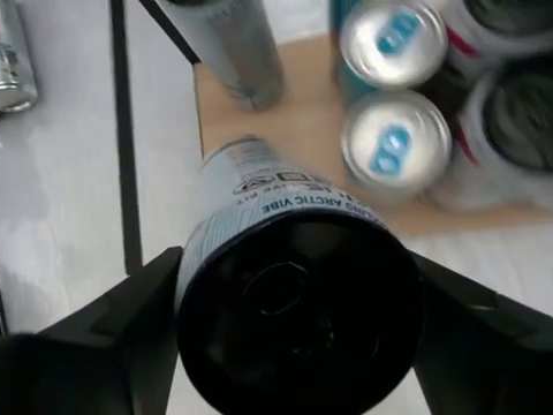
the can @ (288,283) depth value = 90 mm
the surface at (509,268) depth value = 335 mm
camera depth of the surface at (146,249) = 400 mm
